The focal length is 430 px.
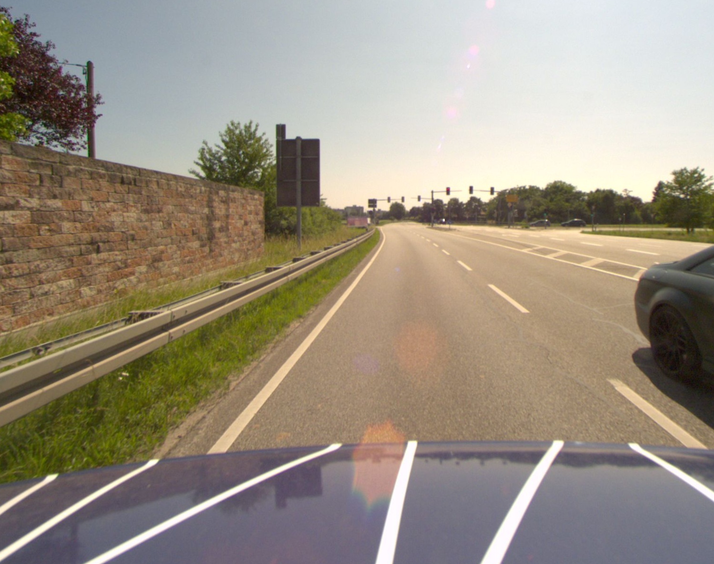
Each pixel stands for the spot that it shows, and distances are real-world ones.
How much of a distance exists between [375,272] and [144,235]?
7185 millimetres

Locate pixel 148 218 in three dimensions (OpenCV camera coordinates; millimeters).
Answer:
(-3628, -1177, 8185)

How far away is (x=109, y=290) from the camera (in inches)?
288

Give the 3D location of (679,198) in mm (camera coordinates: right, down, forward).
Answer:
(33380, -8403, 39636)

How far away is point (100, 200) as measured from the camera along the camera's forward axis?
22.7 feet

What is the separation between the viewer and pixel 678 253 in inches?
154

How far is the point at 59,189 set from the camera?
6.13 meters

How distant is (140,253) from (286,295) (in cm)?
260

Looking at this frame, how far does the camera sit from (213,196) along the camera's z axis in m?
10.8

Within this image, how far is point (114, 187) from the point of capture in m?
7.19

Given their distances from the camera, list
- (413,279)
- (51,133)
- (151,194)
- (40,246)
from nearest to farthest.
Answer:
(40,246)
(151,194)
(51,133)
(413,279)

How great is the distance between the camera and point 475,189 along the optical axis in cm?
7039

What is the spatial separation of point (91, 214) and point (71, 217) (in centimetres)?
41

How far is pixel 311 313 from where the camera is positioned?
8294 mm

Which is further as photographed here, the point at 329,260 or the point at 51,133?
the point at 329,260

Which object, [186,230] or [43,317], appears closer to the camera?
[43,317]

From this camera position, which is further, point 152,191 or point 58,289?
point 152,191

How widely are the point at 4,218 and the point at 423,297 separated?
6.74 metres

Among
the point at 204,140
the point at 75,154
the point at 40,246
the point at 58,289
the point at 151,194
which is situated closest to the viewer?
the point at 40,246

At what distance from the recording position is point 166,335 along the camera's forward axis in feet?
14.0

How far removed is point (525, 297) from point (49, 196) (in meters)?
8.06

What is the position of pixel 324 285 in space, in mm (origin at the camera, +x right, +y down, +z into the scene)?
(-701, 58, 10982)

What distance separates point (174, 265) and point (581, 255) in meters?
15.3
